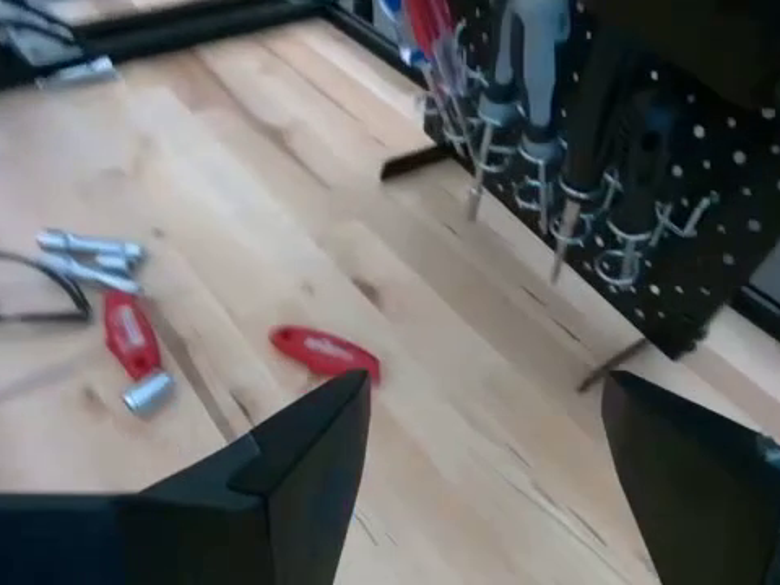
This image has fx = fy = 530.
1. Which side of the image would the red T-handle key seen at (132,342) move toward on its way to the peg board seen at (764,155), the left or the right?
right
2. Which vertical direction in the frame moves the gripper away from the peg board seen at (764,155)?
down
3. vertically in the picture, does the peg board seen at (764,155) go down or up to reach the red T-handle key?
down
